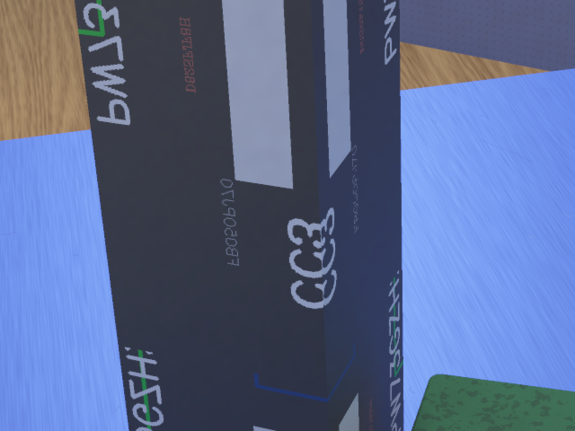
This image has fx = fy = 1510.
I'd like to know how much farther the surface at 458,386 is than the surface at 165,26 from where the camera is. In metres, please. About 0.093 m.
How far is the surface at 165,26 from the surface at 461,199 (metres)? About 0.300 m.
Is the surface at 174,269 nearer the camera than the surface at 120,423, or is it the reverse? The surface at 174,269.
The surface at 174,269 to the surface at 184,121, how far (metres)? About 0.049 m.
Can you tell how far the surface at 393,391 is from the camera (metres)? About 0.505 m.
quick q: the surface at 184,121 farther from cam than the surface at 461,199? No.
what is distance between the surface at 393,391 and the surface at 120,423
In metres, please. About 0.105 m.
